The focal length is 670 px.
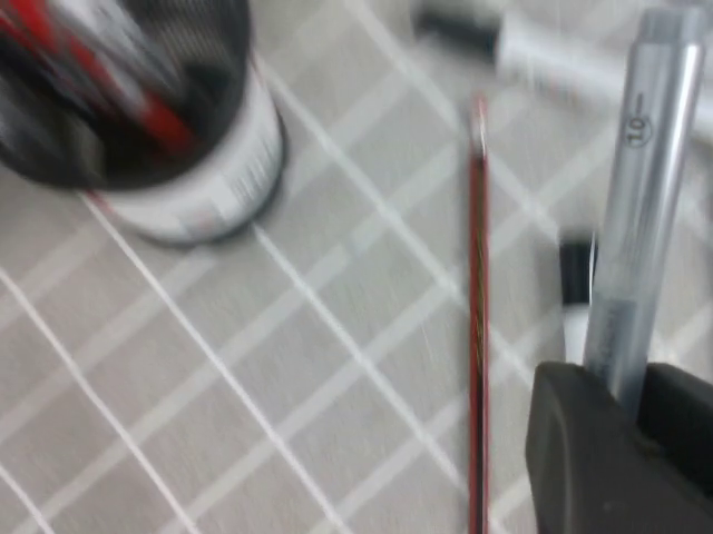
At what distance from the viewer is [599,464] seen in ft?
0.259

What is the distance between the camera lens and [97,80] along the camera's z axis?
0.742ft

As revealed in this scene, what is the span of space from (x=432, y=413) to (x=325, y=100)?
0.158 m

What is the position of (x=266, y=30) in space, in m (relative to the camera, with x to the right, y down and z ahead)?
(-0.041, -0.123, 0.340)

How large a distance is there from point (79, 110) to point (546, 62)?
212 millimetres

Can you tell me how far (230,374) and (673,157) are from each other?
238mm

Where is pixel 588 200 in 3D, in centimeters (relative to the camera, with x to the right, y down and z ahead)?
(10.9, -3.5, 31.0)

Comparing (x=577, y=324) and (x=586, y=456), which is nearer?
(x=586, y=456)

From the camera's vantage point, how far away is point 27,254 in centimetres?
32.9

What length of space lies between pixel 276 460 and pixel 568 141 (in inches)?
7.79

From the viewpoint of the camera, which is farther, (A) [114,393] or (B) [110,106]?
(A) [114,393]

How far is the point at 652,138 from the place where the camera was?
10.5 cm

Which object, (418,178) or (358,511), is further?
(418,178)

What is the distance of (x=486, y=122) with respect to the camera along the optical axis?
32.2cm

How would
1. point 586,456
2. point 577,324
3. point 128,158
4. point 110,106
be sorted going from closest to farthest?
point 586,456
point 110,106
point 128,158
point 577,324

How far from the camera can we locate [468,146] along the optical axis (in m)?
0.321

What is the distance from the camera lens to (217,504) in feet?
0.972

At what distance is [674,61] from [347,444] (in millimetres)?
229

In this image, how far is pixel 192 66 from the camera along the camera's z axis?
10.08 inches

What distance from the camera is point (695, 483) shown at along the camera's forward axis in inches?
3.78

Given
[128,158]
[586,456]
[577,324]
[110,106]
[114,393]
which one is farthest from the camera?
[114,393]

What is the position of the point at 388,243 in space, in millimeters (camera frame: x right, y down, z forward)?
(18, -16, 315)

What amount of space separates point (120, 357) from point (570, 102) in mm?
242
